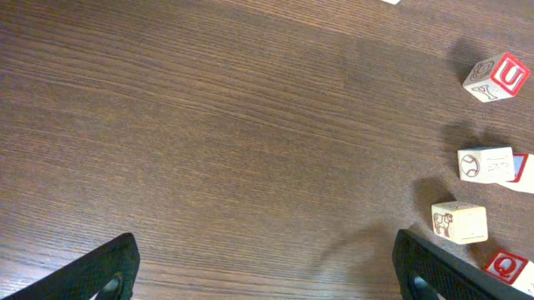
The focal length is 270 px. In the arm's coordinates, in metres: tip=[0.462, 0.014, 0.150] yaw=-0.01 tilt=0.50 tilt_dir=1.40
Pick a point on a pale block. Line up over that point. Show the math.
Pale block: pixel (459, 217)
Where the gripper would land: (252, 192)
Gap right in the image ≈ 0.184 m
Gap up in the image ≈ -0.020 m
Image right, in the arm's axes = (cos(yaw), sin(yaw)) = (cos(-0.01), sin(-0.01)) = (1.000, -0.010)
Image up, in the arm's axes = (-sin(yaw), cos(yaw)) = (0.010, 1.000)
Move = gap right * image right + gap up * image up = 0.184 * (1.000, -0.010) + (-0.020) * (0.010, 1.000) = (0.184, -0.022) m
Target = tip + move = (0.462, 0.014) + (0.184, -0.022) = (0.646, -0.008) m
Distance to move = sqrt(0.184^2 + (-0.022)^2) = 0.185 m
Lined up already (within 0.02 m)? 0.185 >= 0.02, so no
